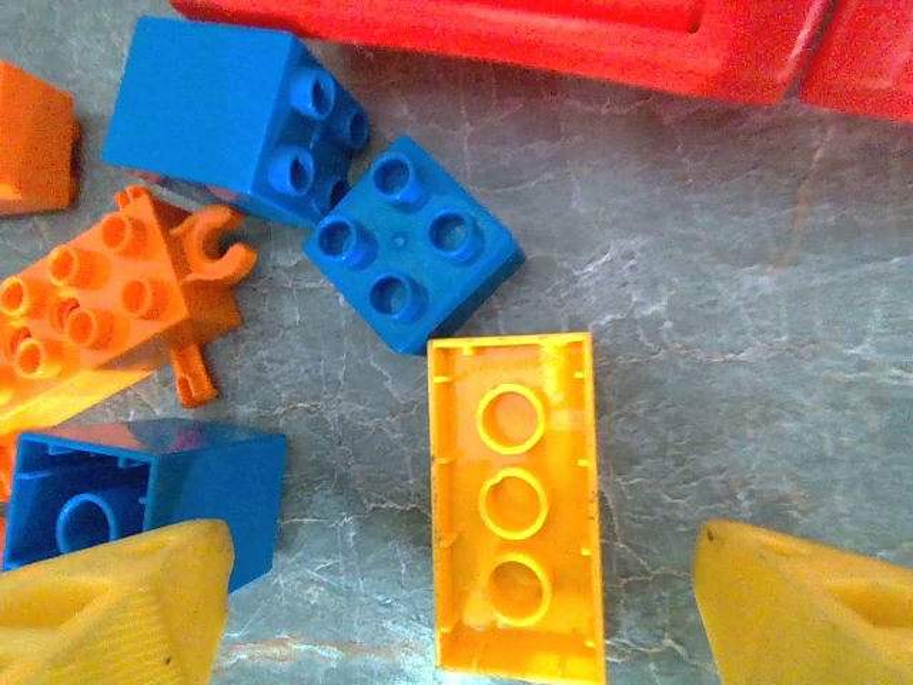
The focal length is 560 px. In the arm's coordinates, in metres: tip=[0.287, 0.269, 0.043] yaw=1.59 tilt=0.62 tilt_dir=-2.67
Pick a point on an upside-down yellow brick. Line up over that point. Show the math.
Upside-down yellow brick: at (514, 500)
Spot straight below the gripper: (486, 528)
Gap right in the image ≈ 0.005 m
Gap up in the image ≈ 0.005 m
Image right, in the arm's axes = (cos(yaw), sin(yaw)) = (cos(1.59), sin(1.59)) = (-0.019, 1.000)
Image up, in the arm's axes = (-sin(yaw), cos(yaw)) = (-1.000, -0.019)
Move = gap right × image right + gap up × image up = 0.005 × (-0.019, 1.000) + 0.005 × (-1.000, -0.019) = (-0.005, 0.005) m
Target = tip + move = (0.287, 0.269) + (-0.005, 0.005) = (0.282, 0.274) m
Length of the move = √((-0.005)² + 0.005²) = 0.007 m
Lined up before the move (within 0.02 m)? 0.007 < 0.02, so yes
